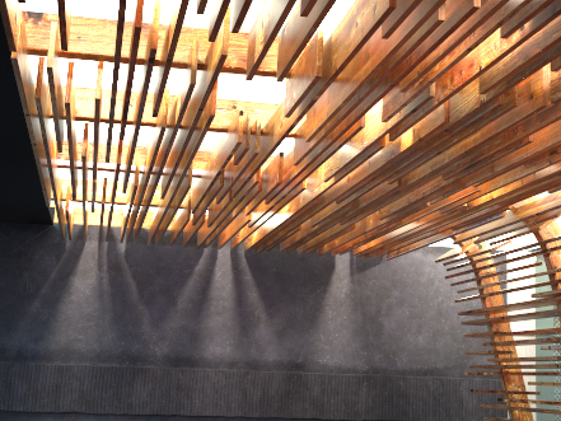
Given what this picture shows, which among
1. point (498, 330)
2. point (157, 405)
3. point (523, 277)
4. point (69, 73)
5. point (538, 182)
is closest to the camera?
point (69, 73)

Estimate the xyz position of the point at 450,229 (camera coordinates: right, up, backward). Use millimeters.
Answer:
(1477, -162, -9659)

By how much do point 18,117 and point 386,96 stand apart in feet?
7.15

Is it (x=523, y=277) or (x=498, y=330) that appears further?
(x=498, y=330)

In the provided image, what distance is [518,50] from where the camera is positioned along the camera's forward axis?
442 cm

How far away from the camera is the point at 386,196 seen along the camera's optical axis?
782 cm

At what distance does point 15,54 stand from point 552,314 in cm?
522

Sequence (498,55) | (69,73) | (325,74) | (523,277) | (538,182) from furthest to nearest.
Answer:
(523,277), (538,182), (69,73), (325,74), (498,55)

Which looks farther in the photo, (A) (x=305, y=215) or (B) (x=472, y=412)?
(B) (x=472, y=412)

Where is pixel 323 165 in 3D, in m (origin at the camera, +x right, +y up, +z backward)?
(0.28, 0.29, -7.29)

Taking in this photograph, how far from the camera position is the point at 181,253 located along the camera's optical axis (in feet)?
37.7

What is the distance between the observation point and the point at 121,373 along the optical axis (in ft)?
36.8

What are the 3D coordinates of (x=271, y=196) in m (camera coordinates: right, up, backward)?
(-0.06, 0.11, -8.03)

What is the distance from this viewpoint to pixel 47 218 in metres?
10.7

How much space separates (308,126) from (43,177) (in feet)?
7.88

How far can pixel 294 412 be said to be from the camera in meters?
11.4

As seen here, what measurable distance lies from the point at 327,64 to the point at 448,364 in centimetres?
748

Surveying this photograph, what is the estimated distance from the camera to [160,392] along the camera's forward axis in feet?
36.9

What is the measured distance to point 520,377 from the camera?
10164 mm

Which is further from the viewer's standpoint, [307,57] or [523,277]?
[523,277]

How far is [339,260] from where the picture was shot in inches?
462

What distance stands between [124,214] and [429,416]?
3.81m

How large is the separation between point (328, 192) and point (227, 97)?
1.02 metres
